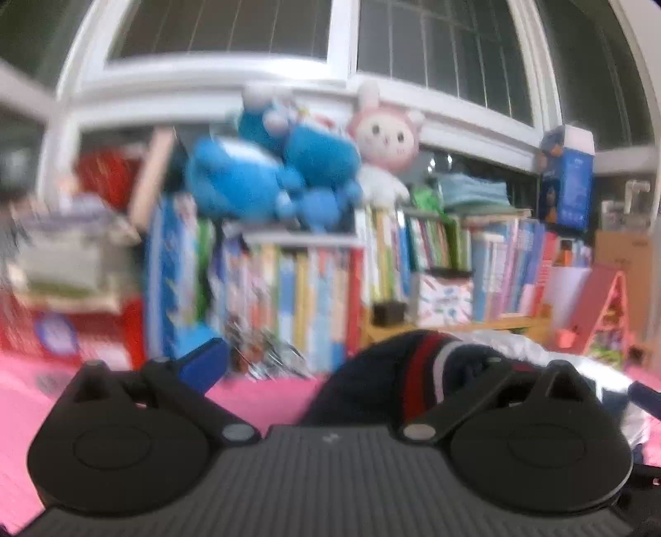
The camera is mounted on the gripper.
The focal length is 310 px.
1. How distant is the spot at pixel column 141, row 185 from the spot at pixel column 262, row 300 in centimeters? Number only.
27.3
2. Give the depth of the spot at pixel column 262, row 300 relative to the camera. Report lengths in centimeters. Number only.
50.6
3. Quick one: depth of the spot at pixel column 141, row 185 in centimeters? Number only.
39.5
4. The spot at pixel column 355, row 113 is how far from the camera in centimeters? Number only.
64.7
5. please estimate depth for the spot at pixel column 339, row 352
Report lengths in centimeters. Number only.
54.6
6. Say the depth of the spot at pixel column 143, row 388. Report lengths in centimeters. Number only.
7.7
